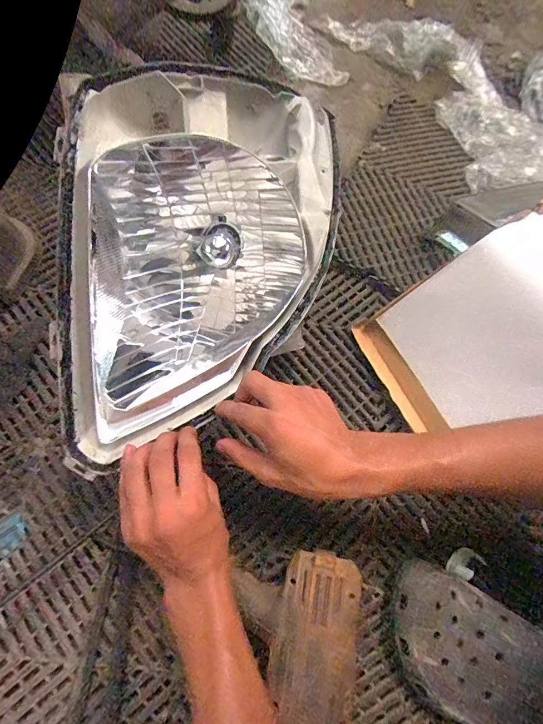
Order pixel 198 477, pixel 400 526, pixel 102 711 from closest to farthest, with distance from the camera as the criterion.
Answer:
pixel 198 477 → pixel 102 711 → pixel 400 526

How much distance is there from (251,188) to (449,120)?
456mm

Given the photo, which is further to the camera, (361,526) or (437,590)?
(361,526)

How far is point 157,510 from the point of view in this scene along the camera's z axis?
28.9 centimetres

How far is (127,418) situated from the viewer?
36.8 cm

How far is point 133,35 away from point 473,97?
1.805 feet

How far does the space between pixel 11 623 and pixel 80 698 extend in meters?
0.098

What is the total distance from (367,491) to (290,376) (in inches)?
8.28

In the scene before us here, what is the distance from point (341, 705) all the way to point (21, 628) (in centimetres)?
30.9

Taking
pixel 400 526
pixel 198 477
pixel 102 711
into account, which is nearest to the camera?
pixel 198 477

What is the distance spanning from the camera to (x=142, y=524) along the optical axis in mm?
290

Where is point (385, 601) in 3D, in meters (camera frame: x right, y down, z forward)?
(0.122, 0.257, 0.399)

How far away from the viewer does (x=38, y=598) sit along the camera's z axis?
14.70 inches

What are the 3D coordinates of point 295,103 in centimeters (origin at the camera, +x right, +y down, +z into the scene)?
(2.7, -29.3, 42.0)

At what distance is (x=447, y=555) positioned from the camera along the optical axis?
432 mm

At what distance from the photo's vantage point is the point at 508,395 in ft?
1.386

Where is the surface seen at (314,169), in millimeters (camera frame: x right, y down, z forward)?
(50, -224, 433)

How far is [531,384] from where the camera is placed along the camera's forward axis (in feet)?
1.342

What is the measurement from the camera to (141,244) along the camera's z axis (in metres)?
0.411

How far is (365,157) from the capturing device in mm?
607

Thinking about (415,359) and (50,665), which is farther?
(415,359)

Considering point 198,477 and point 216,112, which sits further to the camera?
point 216,112

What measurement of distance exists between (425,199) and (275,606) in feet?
1.943
